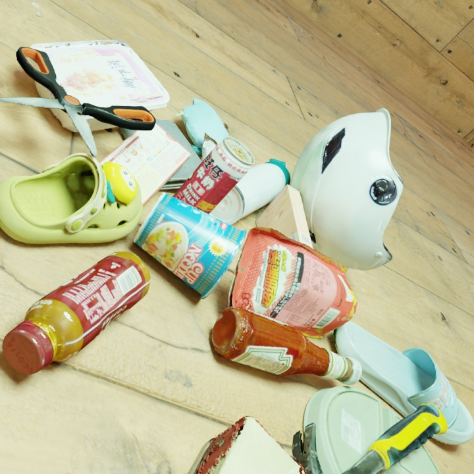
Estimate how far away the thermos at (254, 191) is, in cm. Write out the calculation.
Edge pixels: (223, 221), (284, 162)
Real span parallel to the image plane ≈ 13.4 cm
Span in the image = sqrt((284 - 223)^2 + (221 - 162)^2) = 85 px
Focal length ≈ 600 px
Depth = focal length * real span / span in the image = 600 * 13.4 / 85 = 94.6 cm
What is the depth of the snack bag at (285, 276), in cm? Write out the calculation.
Edge pixels: (237, 264), (355, 311)
Real span parallel to the image plane ≈ 16.3 cm
Span in the image = sqrt((355 - 237)^2 + (311 - 264)^2) = 127 px
Depth = focal length * real span / span in the image = 600 * 16.3 / 127 = 77.0 cm
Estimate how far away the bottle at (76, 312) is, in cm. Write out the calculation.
Edge pixels: (6, 361), (145, 265)
Real span parallel to the image plane ≈ 15.5 cm
Span in the image = sqrt((145 - 6)^2 + (361 - 265)^2) = 169 px
Depth = focal length * real span / span in the image = 600 * 15.5 / 169 = 55.0 cm
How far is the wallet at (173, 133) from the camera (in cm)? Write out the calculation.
Edge pixels: (130, 130), (174, 191)
Real span parallel to the image plane ≈ 11.1 cm
Span in the image = sqrt((174 - 130)^2 + (191 - 130)^2) = 75 px
Depth = focal length * real span / span in the image = 600 * 11.1 / 75 = 88.8 cm
